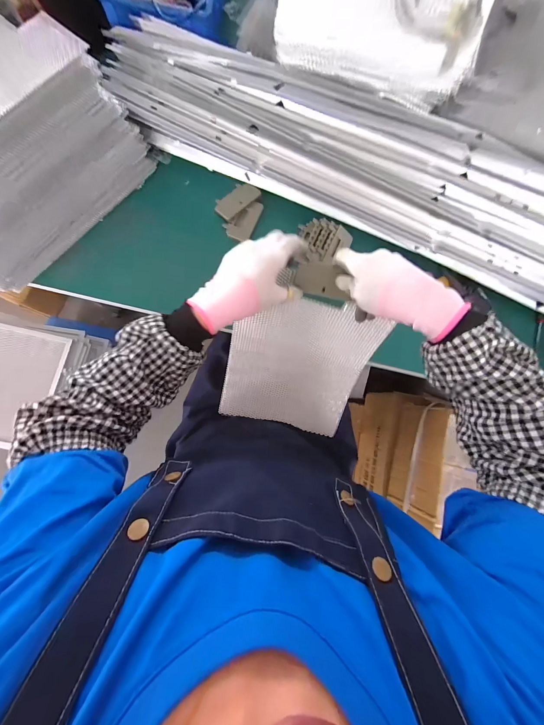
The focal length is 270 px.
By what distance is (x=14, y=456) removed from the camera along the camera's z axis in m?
0.262

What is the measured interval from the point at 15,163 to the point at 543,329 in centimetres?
94.4

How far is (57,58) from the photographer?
1.235ft

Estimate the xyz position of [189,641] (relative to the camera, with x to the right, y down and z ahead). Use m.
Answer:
(-0.048, 0.161, 0.154)

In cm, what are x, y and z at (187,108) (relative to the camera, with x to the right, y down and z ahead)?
(-14.2, -42.4, 44.6)

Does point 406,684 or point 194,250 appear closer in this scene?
point 406,684

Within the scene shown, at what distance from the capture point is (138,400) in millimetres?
311

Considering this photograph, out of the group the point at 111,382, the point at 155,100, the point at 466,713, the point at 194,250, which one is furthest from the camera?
the point at 194,250

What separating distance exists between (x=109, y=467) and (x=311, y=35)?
1.975 feet

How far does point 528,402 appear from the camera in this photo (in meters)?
0.253

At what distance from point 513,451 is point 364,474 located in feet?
2.234

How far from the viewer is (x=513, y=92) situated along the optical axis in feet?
1.222

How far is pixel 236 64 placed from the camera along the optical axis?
0.440m

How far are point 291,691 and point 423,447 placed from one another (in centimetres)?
62.8

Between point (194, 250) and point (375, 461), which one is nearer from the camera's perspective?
point (194, 250)

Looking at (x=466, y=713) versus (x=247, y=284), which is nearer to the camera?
(x=466, y=713)

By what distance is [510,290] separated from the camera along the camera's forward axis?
0.516 metres

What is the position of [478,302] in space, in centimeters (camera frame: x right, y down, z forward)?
(38.4, -11.1, 49.6)

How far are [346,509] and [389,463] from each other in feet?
1.928

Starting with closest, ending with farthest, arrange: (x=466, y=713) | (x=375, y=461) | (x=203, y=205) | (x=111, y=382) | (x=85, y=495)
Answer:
(x=466, y=713) → (x=85, y=495) → (x=111, y=382) → (x=203, y=205) → (x=375, y=461)

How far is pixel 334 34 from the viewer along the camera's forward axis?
364 mm

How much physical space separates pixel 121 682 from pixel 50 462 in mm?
183

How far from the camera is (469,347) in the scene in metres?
0.252
